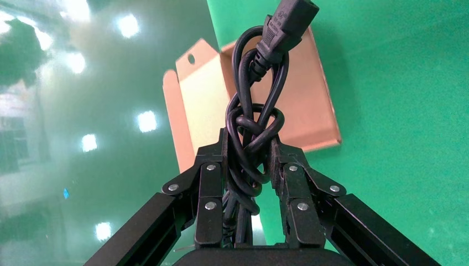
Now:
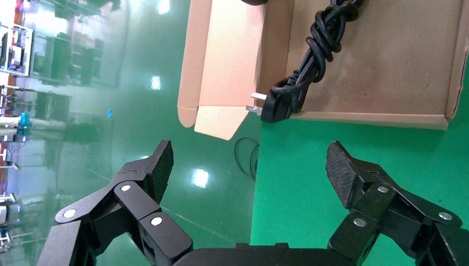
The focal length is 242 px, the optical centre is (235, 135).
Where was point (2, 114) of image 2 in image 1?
out of view
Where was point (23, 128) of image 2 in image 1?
out of view
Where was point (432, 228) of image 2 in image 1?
[333, 203]
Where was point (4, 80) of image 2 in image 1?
out of view
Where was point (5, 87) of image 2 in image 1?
out of view
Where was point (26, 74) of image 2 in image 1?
out of view
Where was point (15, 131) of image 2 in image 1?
out of view
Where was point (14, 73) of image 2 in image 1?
out of view
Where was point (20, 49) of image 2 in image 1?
out of view
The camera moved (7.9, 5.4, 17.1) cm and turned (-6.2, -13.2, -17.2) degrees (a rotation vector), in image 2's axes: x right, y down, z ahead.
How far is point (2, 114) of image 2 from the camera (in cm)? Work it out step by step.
Match in image 1: out of view, so can't triangulate
Depth by eye: about 378.4 cm
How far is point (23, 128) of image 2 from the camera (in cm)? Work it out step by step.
Match in image 1: out of view, so can't triangulate
Depth by eye: about 388.4 cm
